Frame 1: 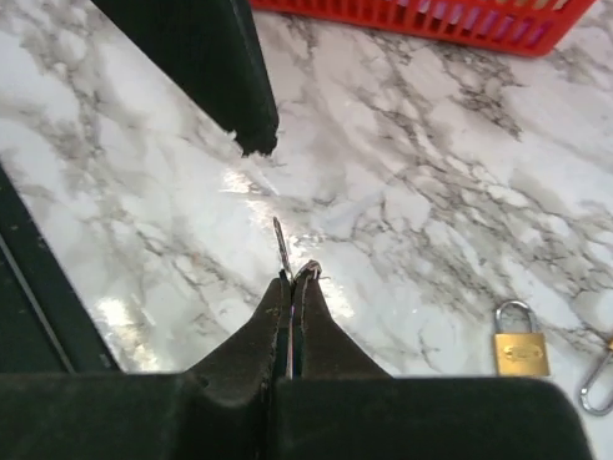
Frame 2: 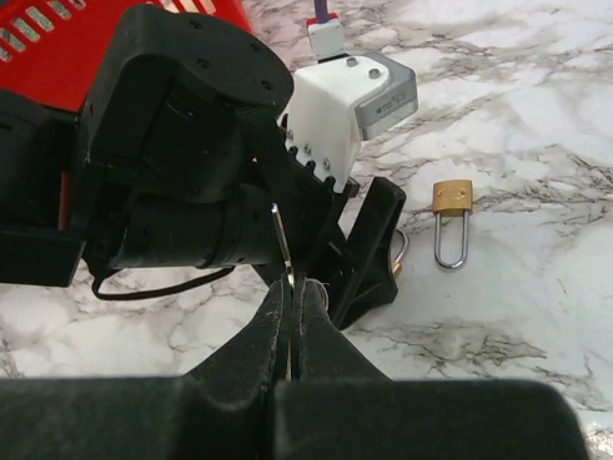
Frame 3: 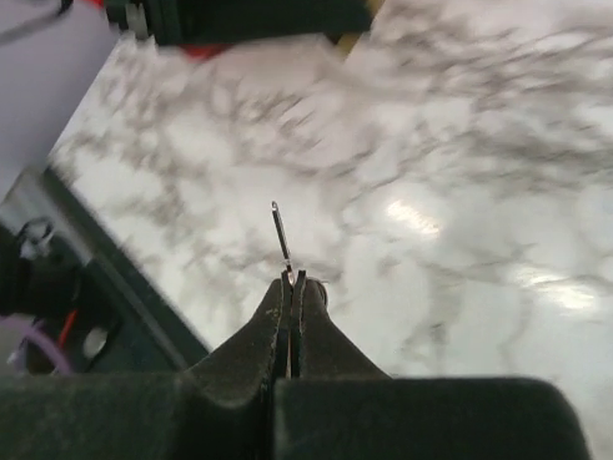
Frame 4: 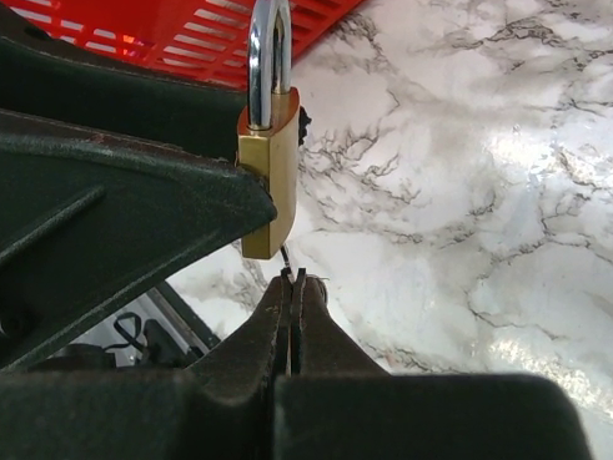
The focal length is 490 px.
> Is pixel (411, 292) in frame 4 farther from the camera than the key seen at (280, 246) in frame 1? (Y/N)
N
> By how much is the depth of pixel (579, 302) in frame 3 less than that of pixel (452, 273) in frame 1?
11.7 centimeters
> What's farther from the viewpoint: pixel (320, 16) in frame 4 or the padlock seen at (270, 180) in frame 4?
Pixel (320, 16) in frame 4
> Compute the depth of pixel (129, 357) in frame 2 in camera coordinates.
45.4 centimeters
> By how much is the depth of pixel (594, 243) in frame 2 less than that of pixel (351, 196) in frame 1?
8.5 centimeters
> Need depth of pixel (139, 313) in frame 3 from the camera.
48.2 centimeters
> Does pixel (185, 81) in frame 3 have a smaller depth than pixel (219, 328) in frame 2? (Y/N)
N
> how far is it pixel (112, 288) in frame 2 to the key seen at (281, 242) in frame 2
30.5 centimeters
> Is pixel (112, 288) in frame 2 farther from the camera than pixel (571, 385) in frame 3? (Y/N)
Y
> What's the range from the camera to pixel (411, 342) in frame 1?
36.9 centimeters
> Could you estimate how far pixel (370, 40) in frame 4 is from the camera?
35.9 centimeters
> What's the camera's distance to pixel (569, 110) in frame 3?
30.5 centimeters
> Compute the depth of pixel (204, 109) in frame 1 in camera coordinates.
12.3 centimeters
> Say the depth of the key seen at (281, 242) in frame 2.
27.0 centimeters
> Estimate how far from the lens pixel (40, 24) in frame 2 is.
40.8 centimeters
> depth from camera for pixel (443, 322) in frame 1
37.3 centimeters
